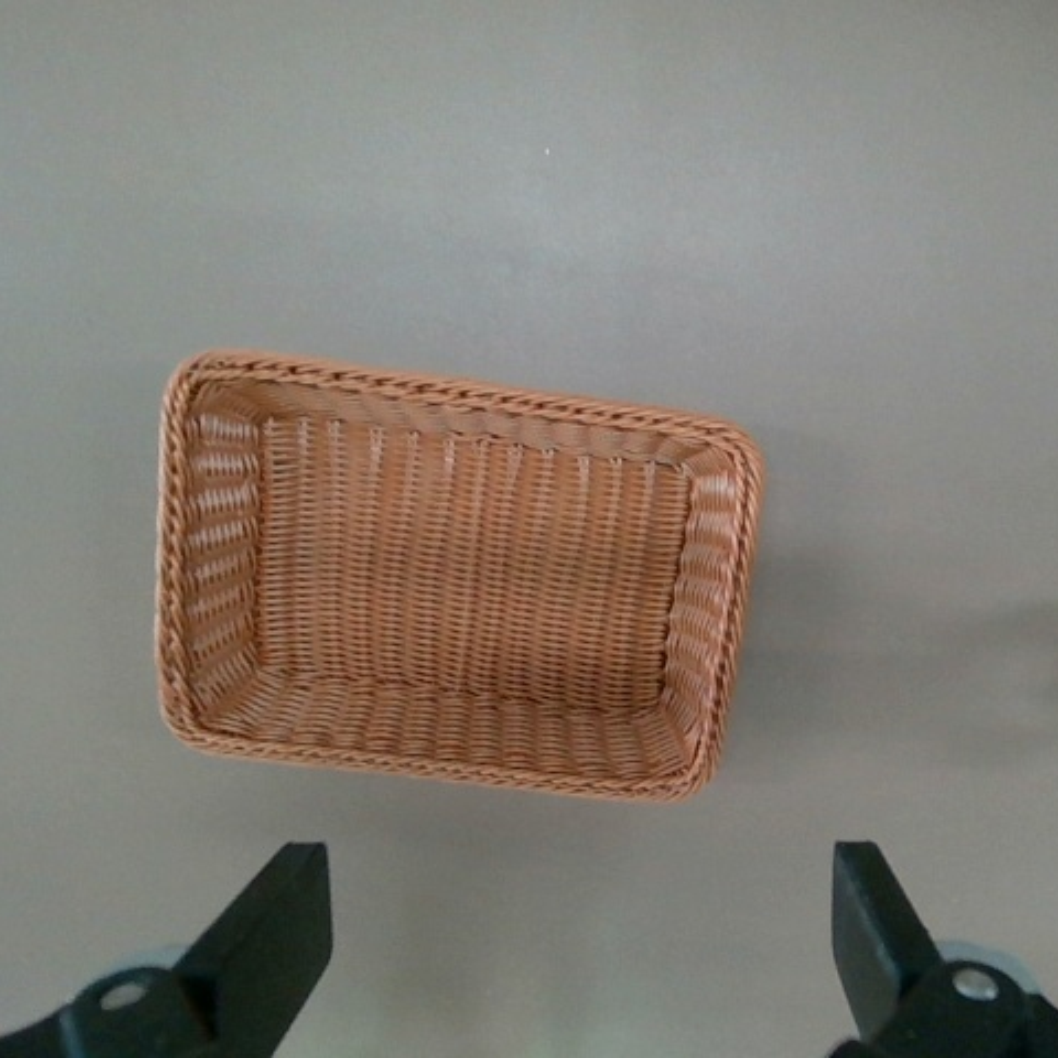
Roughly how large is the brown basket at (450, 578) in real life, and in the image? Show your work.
Real span ~ 34.1 cm
Edges: (158, 543), (742, 614)
Apparent span = sqrt((742 - 158)**2 + (614 - 543)**2) = 588 px
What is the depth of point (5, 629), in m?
0.554
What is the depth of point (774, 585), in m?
0.573
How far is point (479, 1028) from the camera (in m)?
0.632
